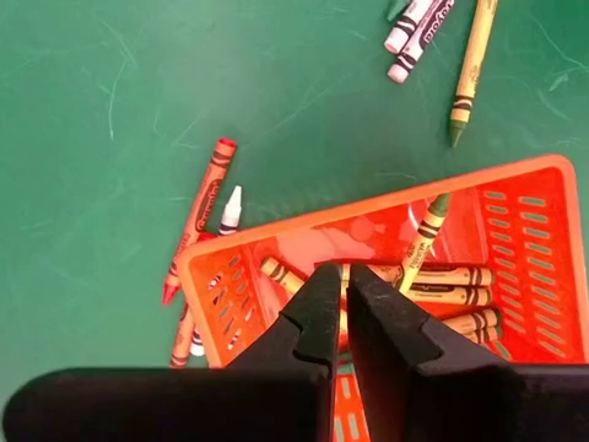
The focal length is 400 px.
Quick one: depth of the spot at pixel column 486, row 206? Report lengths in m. around 0.193 m
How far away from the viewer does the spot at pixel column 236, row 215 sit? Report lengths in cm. around 20.1 cm
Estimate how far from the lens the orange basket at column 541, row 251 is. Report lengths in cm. around 16.5 cm
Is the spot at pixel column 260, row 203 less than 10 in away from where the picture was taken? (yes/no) yes
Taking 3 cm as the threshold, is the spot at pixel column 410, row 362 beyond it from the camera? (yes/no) yes
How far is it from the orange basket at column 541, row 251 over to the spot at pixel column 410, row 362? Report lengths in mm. around 136 mm
